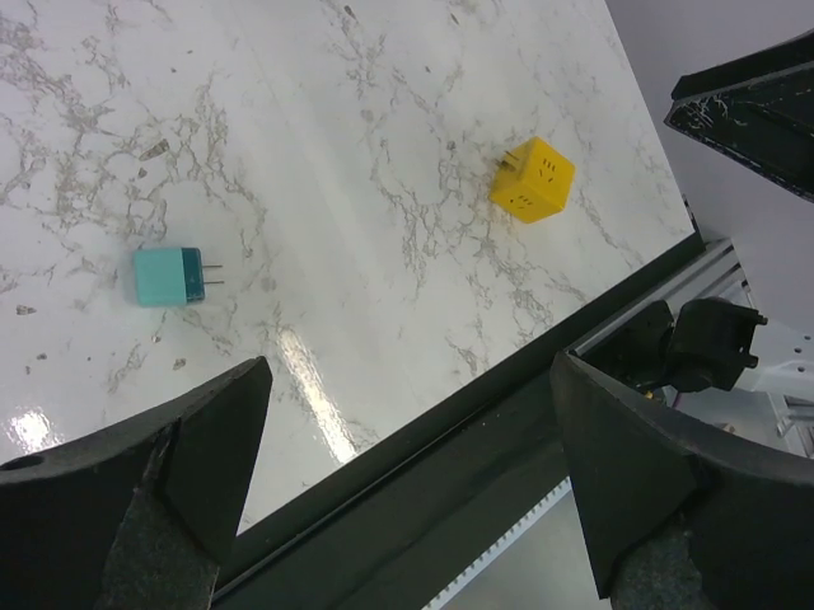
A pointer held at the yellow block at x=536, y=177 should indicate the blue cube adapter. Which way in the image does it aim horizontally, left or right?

left

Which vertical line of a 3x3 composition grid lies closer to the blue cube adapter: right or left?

left

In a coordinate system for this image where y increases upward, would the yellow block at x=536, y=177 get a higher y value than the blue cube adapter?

yes

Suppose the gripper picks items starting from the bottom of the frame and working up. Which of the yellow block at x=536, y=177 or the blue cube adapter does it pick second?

the yellow block

